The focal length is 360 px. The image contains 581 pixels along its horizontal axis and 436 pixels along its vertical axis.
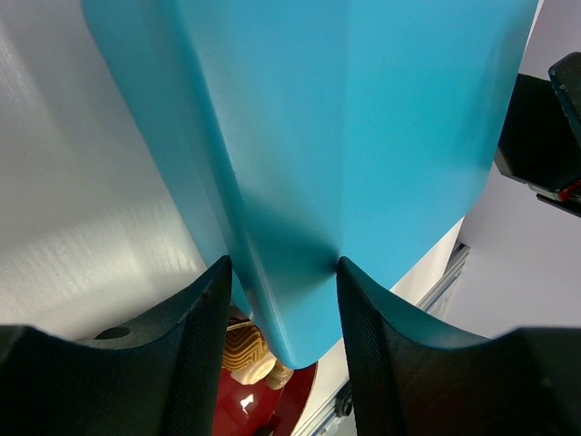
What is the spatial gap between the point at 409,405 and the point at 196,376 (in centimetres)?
5.1

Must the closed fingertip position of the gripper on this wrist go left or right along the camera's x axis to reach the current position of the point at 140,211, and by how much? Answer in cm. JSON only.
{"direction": "left", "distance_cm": 6.2}

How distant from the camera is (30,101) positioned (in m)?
0.108

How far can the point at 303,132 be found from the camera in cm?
10.8

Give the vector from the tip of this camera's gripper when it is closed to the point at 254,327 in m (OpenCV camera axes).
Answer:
(-0.020, 0.051, 0.079)

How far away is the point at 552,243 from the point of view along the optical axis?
590 mm

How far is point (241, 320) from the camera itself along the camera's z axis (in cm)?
21.6

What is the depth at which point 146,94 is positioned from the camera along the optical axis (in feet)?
0.343

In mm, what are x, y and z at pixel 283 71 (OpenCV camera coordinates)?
(-2, -40, 95)

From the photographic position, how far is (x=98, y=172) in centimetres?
13.3

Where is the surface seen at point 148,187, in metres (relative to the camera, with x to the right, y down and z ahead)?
(-0.060, -0.014, 0.150)

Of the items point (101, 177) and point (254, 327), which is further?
point (254, 327)

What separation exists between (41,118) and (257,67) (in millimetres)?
75

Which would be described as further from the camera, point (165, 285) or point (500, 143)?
point (500, 143)

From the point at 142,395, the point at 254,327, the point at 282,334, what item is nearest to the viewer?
the point at 142,395

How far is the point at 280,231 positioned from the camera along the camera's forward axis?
0.119m

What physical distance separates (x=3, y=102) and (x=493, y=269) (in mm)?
777

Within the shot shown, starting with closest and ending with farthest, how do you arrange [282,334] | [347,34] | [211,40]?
[211,40], [347,34], [282,334]

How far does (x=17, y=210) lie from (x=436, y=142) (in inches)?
6.65

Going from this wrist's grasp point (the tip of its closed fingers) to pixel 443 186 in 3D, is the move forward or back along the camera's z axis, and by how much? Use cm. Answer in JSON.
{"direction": "forward", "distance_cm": 4.1}

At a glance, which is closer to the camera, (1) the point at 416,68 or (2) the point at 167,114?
(2) the point at 167,114

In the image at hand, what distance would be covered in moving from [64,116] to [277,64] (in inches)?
2.96

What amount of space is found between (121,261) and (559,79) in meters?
0.205

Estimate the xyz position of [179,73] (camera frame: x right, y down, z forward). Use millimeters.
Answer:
(-26, -34, 82)

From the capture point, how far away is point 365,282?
111 mm

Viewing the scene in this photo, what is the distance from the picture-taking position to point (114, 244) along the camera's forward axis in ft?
0.496

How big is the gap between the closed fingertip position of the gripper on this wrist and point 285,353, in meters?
0.041
